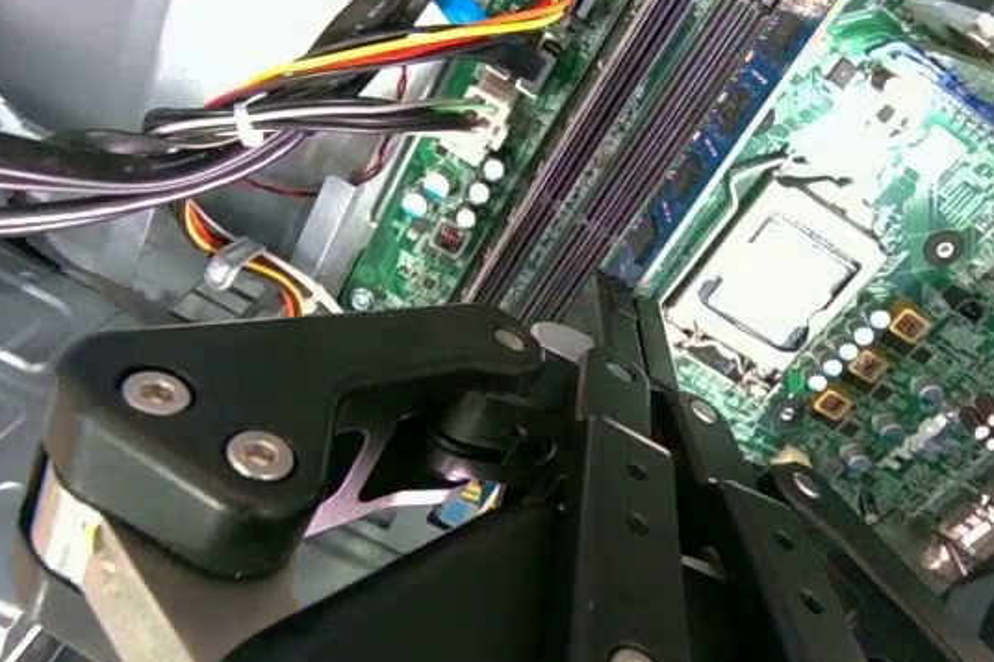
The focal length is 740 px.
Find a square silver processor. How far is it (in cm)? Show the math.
Pixel: (792, 264)
Edge pixels: (716, 343), (837, 212)
Apparent size = sqrt((837 - 716)^2 + (343 - 212)^2) = 178 px
Real size: about 5.5 cm
Distance = focal length * real size / apparent size = 740 * 5.5 / 178 = 22.9 cm
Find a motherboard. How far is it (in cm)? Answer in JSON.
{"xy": [859, 149], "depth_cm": 21.3}
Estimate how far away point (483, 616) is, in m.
0.073
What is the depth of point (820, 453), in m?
0.269
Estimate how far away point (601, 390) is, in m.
0.119
